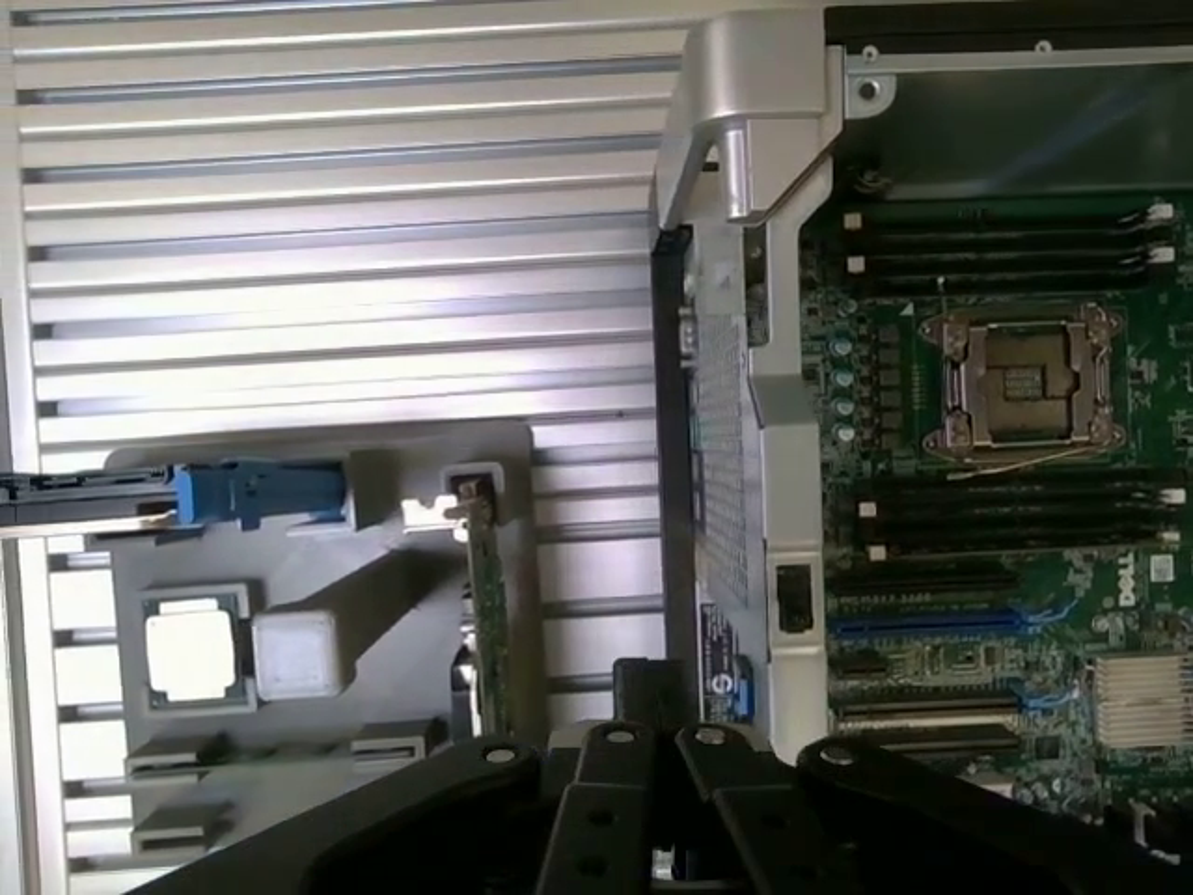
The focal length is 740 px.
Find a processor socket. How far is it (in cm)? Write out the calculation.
Pixel: (1026, 383)
Endpoints: (942, 386), (1109, 380)
Span in the image = √((1109 - 942)² + (386 - 380)²) = 167 px
True span ≈ 8.3 cm
Depth = focal length × true span / span in the image = 740 × 8.3 / 167 = 36.8 cm
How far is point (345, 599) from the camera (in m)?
0.259
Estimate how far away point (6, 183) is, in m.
0.374
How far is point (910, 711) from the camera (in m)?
0.361
